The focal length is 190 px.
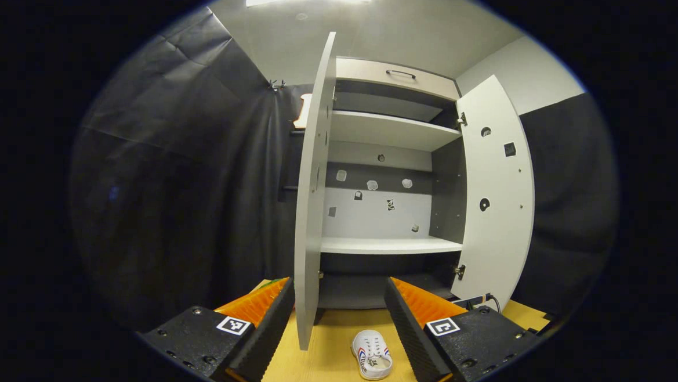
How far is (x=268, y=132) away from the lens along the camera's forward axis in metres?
0.919

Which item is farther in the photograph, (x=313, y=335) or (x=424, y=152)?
(x=424, y=152)

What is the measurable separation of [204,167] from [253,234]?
424mm

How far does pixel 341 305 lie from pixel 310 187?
16.03 inches

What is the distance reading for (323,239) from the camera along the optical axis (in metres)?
0.570

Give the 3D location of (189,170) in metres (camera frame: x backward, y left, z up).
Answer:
(-0.447, 0.479, 0.078)

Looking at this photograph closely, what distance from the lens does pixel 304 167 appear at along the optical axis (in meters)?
0.222

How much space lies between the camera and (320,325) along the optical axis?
0.425 m

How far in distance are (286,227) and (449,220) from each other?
72.1 centimetres

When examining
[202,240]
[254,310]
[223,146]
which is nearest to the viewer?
[254,310]

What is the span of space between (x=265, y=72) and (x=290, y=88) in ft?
1.589

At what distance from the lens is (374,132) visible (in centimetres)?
62.1

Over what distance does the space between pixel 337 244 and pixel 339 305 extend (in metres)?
0.202

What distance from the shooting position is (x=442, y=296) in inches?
16.66

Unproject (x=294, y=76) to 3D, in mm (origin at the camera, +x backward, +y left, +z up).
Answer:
(-1135, 338, 999)

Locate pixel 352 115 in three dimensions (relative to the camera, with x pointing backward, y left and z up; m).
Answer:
(-0.523, -0.040, 0.263)

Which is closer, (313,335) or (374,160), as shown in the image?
(313,335)

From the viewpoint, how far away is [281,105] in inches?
37.65

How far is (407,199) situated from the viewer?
0.720 metres

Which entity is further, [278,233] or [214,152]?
[278,233]

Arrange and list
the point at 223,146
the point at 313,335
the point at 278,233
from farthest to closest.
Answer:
1. the point at 278,233
2. the point at 223,146
3. the point at 313,335

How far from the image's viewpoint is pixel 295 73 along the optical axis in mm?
1143

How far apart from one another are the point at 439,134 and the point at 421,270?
62.7cm
